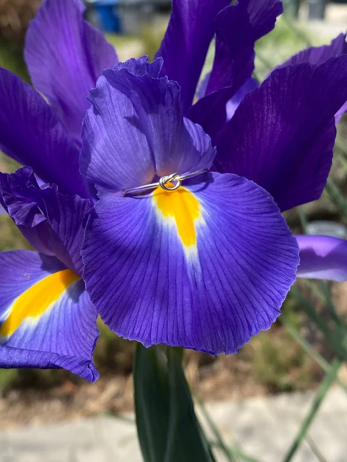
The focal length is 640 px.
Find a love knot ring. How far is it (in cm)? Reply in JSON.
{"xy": [165, 182], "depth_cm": 12.5}
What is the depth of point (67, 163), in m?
0.136
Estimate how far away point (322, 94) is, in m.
0.119
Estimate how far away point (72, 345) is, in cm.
12.5
